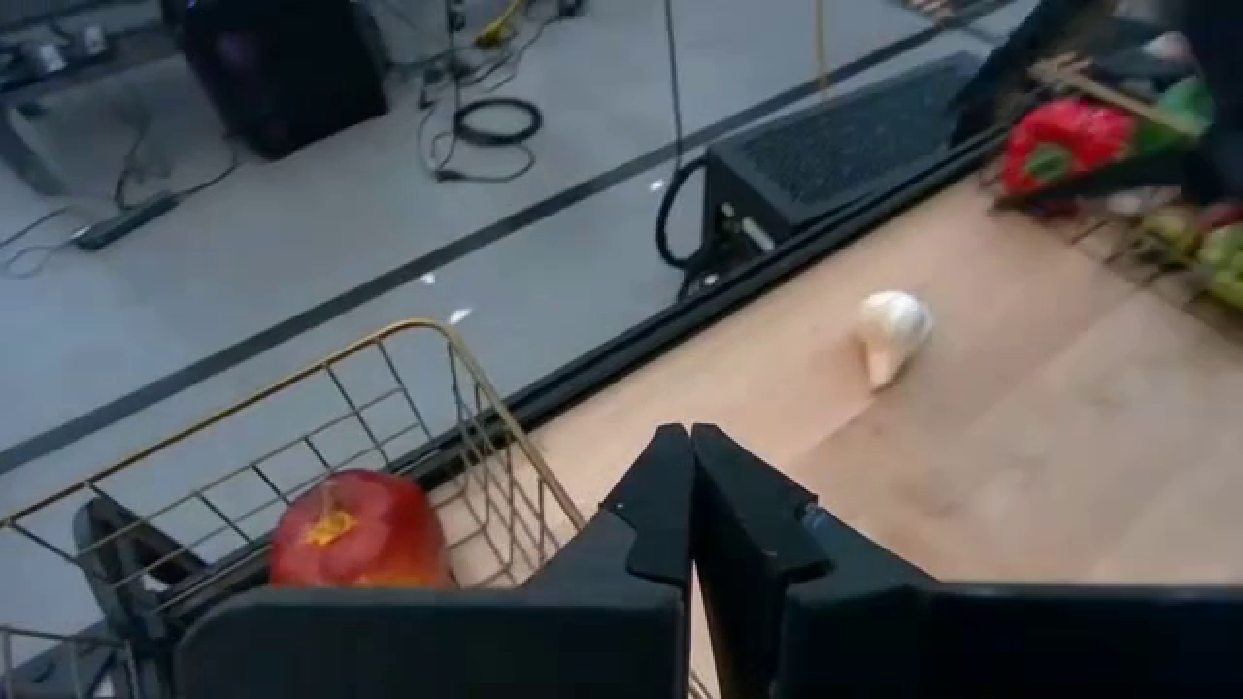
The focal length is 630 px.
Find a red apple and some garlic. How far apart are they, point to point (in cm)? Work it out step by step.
Red apple: at (360, 534), depth: about 27.8 cm
Garlic: at (896, 317), depth: about 41.7 cm
Offset across the image: about 31.5 cm
Depth offset = 41.7 - 27.8 = 13.9 cm
Straight-line distance = sqrt(offset across the image^2 + depth offset^2) = sqrt(31.5^2 + 13.9^2) = 34.4 cm
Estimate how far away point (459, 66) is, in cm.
240.0
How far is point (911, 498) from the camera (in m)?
0.36
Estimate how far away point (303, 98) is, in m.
2.05
